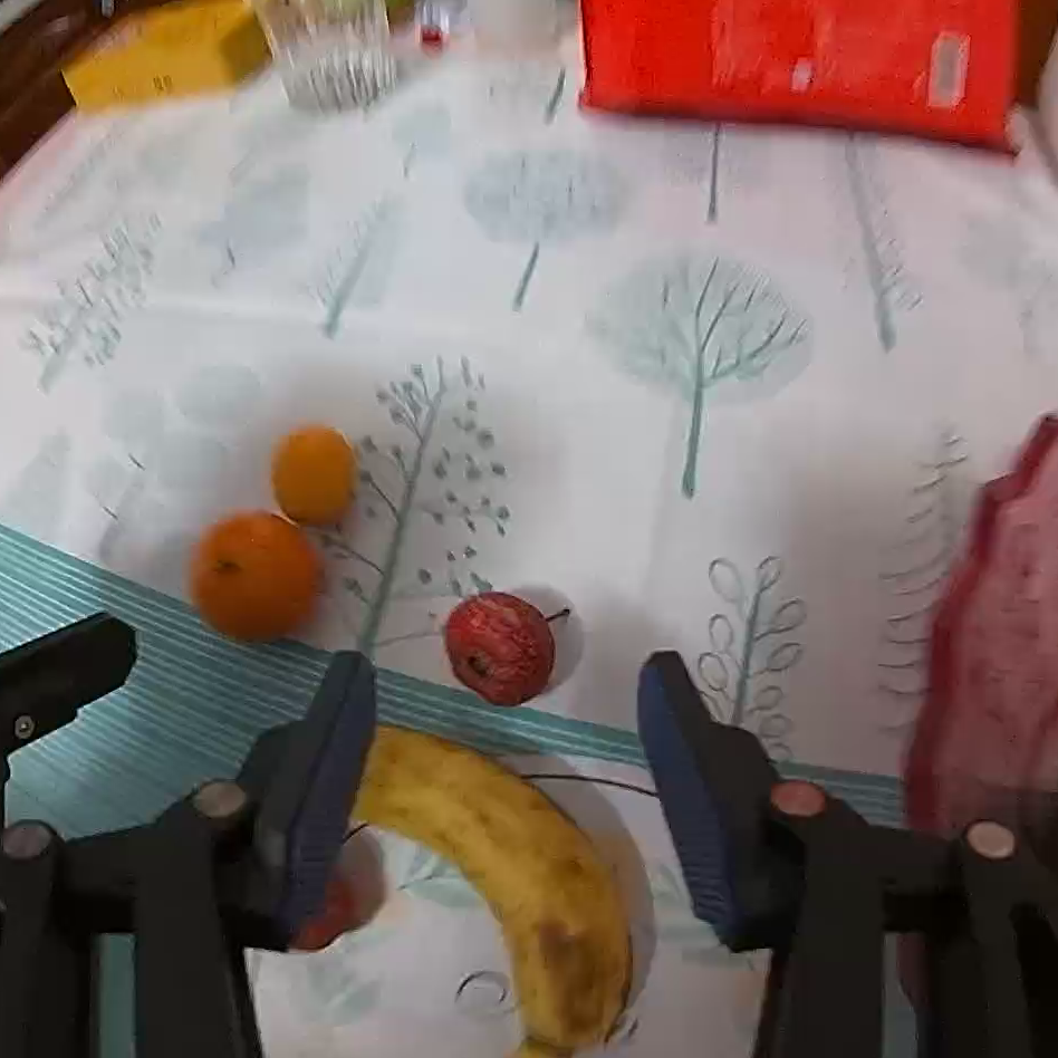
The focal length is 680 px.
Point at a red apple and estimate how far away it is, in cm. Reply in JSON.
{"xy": [501, 648], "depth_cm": 19.6}
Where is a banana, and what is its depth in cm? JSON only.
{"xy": [518, 872], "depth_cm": 16.5}
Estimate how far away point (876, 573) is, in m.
0.224
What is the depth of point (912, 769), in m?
0.132
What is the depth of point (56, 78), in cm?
99.2
